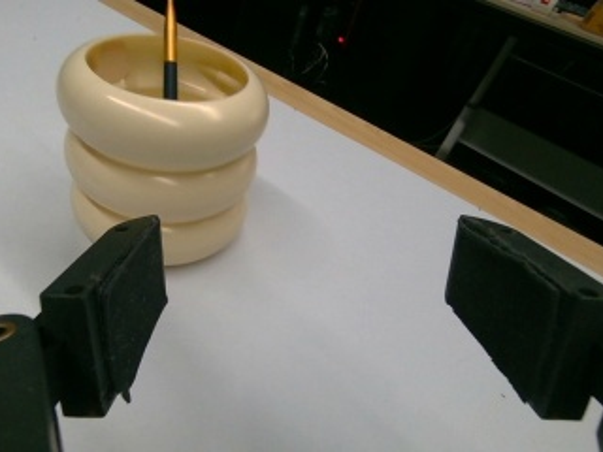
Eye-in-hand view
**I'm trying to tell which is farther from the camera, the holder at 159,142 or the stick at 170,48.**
The stick is further away.

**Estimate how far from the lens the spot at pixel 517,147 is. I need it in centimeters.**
The spot at pixel 517,147 sits about 160.8 cm away.

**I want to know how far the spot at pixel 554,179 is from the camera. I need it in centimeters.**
Depth: 161.3 cm.

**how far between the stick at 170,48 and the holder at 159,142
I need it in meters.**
approx 0.076 m

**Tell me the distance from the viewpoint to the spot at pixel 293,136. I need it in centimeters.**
Approximately 38.7 cm.

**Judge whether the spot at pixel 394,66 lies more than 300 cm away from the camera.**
no

